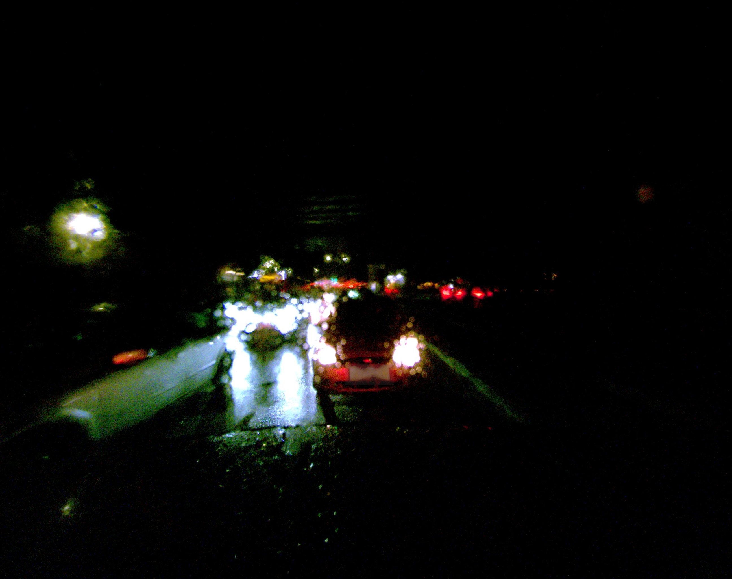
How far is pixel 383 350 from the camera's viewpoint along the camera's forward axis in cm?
373

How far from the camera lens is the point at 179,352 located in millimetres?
3413

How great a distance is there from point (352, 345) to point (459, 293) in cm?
2288

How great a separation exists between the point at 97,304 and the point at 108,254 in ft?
7.90

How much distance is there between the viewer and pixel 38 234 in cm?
937

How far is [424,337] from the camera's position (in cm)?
798

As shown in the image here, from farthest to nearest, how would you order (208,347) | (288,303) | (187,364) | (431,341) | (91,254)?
(91,254)
(288,303)
(431,341)
(208,347)
(187,364)

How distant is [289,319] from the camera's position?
8.51m

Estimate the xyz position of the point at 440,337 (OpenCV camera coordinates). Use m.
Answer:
(2.23, 1.37, 7.84)

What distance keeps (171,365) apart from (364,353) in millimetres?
2410

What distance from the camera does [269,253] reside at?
922 inches

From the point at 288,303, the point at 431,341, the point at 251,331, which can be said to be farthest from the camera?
the point at 288,303

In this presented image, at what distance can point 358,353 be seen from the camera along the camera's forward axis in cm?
367

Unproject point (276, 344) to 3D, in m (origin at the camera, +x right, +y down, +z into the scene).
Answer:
(-2.89, 1.66, 8.19)

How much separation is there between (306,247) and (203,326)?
17.3m

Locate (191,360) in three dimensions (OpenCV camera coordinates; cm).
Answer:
(-243, 93, 354)

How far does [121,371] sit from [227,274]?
2246 cm

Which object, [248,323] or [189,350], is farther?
[248,323]

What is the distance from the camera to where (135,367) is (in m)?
2.47

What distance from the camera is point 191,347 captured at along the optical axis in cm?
359

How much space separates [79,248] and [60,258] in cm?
81

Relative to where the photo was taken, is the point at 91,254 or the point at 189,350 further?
the point at 91,254

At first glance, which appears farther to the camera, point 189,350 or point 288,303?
point 288,303
